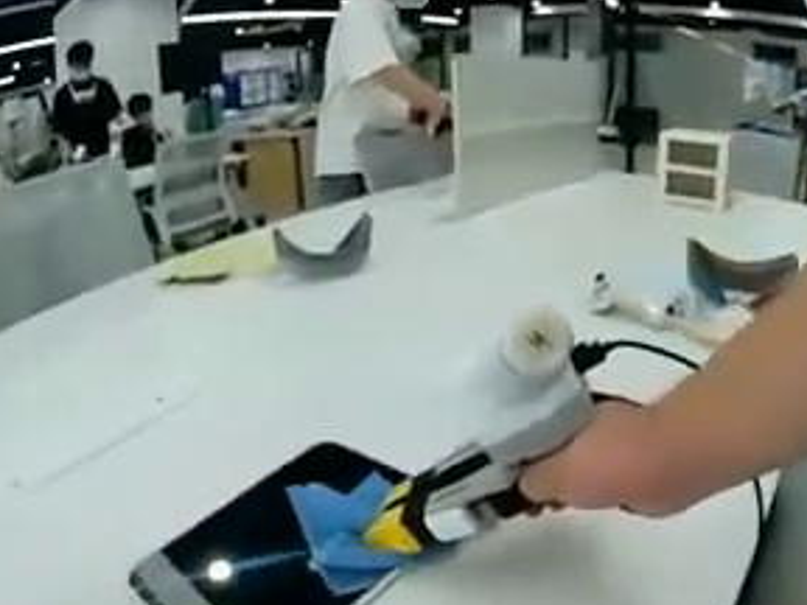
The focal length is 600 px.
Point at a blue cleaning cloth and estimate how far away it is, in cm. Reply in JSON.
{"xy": [332, 516], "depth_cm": 40.9}
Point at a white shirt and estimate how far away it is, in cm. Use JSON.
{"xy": [362, 40], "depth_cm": 151.2}
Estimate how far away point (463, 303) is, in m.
0.836
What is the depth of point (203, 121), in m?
3.435
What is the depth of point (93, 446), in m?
0.538
